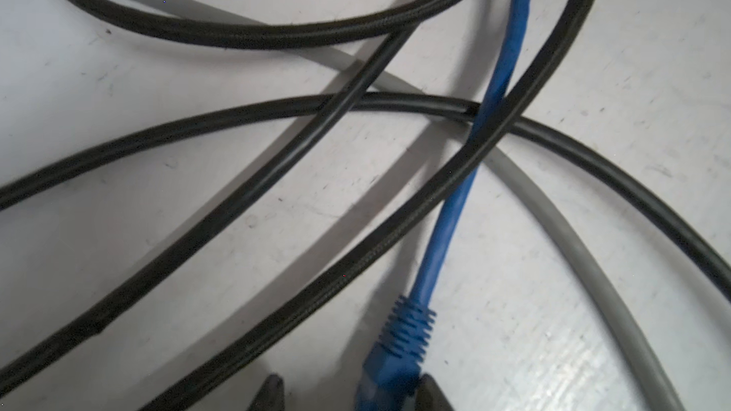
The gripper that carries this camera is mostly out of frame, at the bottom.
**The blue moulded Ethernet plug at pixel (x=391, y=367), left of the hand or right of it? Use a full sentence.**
To line up with the blue moulded Ethernet plug at pixel (x=391, y=367), the gripper must shift right.

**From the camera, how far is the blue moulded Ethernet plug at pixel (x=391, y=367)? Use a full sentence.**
From the look of it, the blue moulded Ethernet plug at pixel (x=391, y=367) is 9.2 cm from the camera.

